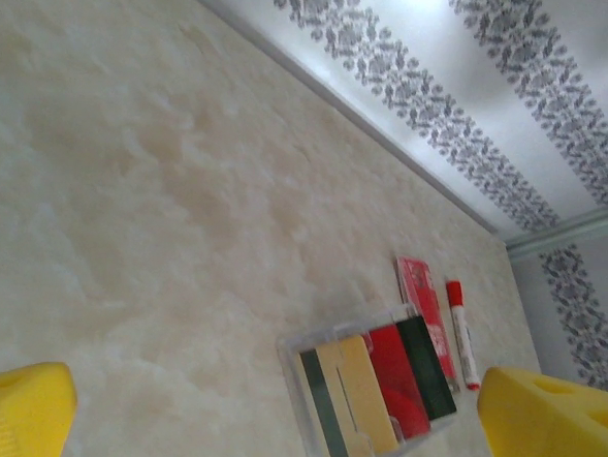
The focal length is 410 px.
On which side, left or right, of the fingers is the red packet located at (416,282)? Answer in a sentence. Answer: Compared with the jaws, the red packet located at (416,282) is off to the right.
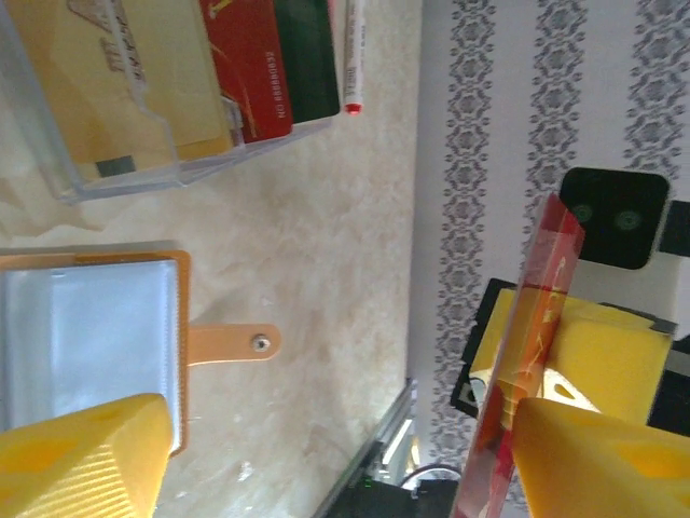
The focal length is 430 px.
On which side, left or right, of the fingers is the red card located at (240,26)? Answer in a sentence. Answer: Compared with the jaws, the red card located at (240,26) is off to the left.
